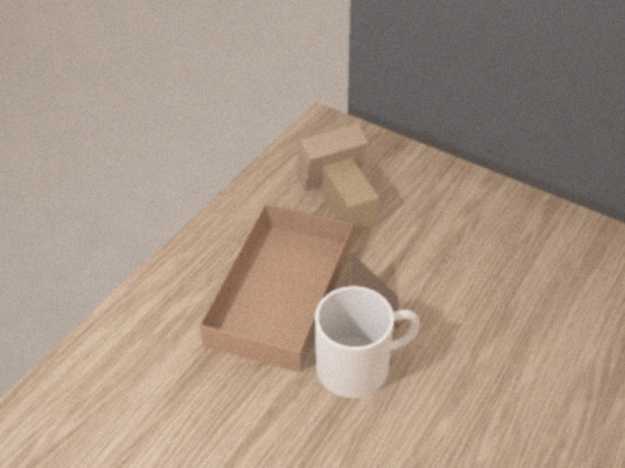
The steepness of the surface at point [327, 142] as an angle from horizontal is 16°.
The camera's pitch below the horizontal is 47°.
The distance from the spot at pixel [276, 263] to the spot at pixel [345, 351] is 23 cm.
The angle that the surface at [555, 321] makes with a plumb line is 90°.
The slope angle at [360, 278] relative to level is 53°.
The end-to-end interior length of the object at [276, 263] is 21 cm.
